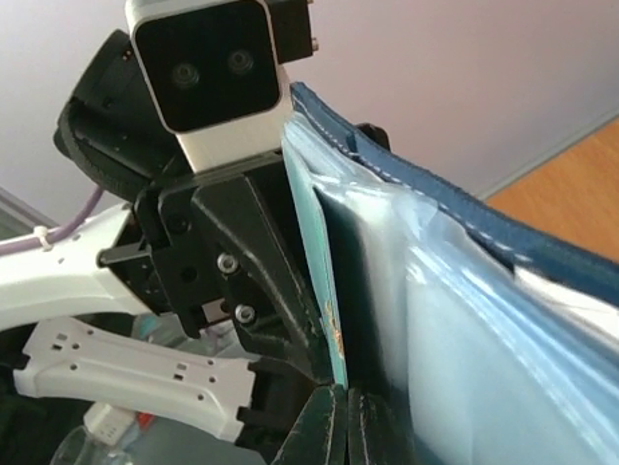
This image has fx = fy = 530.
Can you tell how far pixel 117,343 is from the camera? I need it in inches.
18.6 in
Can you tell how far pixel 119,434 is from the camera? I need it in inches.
35.1 in
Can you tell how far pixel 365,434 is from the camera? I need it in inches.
2.9 in
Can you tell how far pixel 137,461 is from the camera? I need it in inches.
33.1 in
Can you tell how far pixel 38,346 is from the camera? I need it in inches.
17.8 in
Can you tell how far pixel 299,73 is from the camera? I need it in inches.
24.4 in
